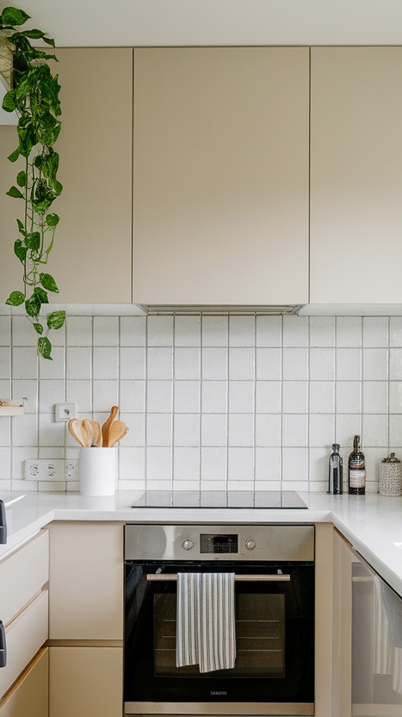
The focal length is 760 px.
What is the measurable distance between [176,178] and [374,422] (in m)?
1.14

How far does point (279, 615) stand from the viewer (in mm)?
2299

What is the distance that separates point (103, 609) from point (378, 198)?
1.57 meters

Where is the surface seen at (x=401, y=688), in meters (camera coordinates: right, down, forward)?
(0.38, 0.62, 1.38)

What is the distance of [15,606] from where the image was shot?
6.30ft

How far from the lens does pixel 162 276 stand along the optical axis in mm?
2519

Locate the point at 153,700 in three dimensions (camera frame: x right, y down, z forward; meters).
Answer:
(-0.15, 1.06, 2.28)

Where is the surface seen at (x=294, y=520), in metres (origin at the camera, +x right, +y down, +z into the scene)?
(0.29, 0.49, 2.29)

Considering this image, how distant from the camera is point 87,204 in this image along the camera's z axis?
8.34 feet

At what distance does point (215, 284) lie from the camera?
2506 millimetres

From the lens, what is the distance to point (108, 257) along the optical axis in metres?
2.53

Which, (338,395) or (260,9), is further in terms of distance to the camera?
(338,395)

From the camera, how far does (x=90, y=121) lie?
255 centimetres

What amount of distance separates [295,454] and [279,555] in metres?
0.59

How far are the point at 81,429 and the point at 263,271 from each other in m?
0.80

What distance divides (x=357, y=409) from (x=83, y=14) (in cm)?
161

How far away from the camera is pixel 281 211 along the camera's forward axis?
8.22 ft

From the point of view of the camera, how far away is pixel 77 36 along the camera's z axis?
98.7 inches

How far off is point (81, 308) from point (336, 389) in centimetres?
98

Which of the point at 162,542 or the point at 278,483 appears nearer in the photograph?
the point at 162,542
